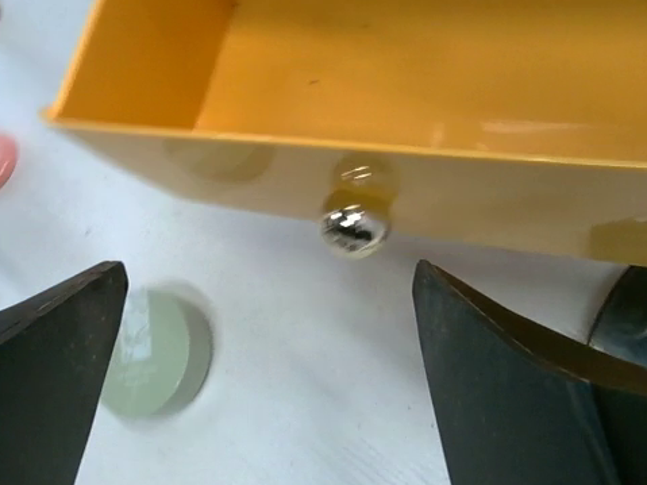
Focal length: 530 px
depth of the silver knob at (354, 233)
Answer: About 16.1 centimeters.
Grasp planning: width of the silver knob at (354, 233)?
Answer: About 2.0 centimeters.
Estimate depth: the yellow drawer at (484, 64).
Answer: About 20.2 centimeters.
